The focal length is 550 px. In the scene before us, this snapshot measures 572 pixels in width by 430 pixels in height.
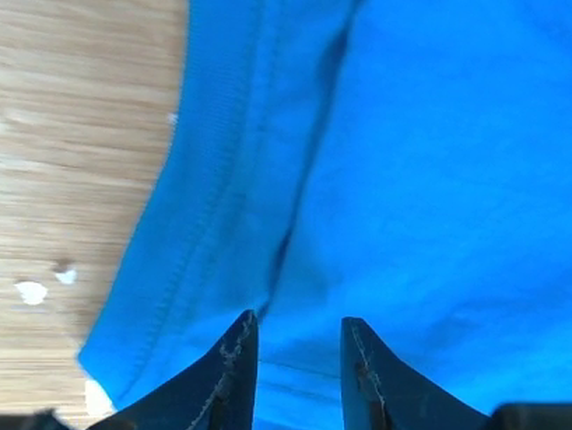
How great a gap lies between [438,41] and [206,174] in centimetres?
6.4

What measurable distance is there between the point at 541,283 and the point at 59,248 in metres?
0.14

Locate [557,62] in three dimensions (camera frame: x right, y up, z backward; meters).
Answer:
(0.068, 0.038, -0.138)

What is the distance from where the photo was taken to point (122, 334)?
15.3cm

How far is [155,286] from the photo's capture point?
0.15 m

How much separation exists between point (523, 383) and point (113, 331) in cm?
13.2

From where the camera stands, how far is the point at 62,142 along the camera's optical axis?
0.13 m

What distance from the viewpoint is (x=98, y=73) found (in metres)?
0.13

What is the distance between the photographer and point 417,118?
139 millimetres

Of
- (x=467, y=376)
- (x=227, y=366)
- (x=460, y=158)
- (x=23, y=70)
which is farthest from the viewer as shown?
(x=467, y=376)

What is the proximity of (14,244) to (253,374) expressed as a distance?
70 millimetres

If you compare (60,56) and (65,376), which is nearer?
(60,56)

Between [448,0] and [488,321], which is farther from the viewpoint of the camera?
[488,321]

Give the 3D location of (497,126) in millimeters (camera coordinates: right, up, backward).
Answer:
(56, 23, -144)

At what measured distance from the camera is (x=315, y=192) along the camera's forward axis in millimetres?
143

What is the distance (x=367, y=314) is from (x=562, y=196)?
2.62 inches

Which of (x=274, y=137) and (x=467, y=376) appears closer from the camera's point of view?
(x=274, y=137)

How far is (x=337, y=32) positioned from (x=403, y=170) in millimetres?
39

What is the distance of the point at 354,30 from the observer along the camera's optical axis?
4.96 inches

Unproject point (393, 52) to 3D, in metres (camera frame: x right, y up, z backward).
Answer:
(0.025, 0.038, -0.130)

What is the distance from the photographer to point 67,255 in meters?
0.15

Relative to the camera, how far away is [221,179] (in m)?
0.14

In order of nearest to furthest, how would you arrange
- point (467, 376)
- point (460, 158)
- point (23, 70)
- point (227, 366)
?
point (227, 366) → point (23, 70) → point (460, 158) → point (467, 376)
